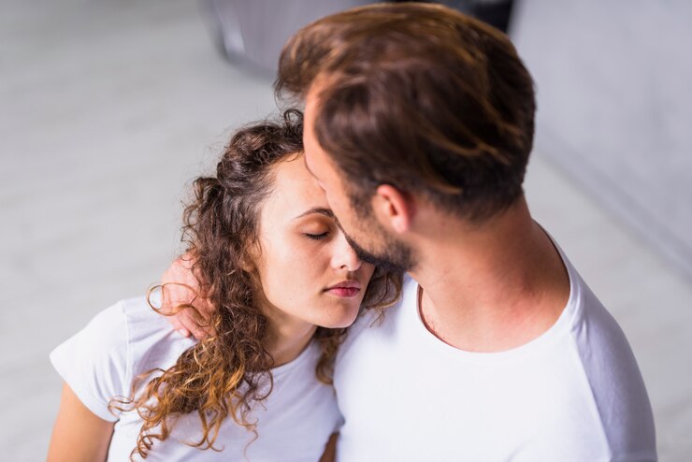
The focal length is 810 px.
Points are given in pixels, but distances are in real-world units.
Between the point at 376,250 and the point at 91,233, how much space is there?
6.27 feet

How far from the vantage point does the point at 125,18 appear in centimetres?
399

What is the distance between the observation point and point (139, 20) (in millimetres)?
3982

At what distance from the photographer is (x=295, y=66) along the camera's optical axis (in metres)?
1.11

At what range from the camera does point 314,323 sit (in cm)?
134

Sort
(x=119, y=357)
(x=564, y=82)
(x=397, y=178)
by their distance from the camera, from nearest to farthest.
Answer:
(x=397, y=178)
(x=119, y=357)
(x=564, y=82)

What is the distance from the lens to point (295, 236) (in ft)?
4.24

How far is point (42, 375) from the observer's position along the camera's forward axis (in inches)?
93.3

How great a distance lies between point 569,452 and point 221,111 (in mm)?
2488

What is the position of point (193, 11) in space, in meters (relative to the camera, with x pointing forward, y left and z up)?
(4.04, 0.77, 1.10)

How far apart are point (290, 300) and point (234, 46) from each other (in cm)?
238

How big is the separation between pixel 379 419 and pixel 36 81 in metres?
2.73

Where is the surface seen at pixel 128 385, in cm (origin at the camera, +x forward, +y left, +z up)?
(139, 37, -27)

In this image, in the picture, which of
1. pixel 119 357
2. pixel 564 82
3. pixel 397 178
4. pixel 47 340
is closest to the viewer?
pixel 397 178

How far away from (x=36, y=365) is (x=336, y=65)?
68.7 inches

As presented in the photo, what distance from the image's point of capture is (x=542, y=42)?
9.89 ft

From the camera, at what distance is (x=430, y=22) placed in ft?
3.35

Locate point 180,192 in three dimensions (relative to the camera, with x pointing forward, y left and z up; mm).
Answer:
(2973, 612, 143)

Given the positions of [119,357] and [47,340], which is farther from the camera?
[47,340]

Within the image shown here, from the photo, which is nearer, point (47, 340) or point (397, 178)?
point (397, 178)

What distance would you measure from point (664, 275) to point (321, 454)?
1606 mm

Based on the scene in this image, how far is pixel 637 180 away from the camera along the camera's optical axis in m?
2.77

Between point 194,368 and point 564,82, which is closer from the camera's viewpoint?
point 194,368
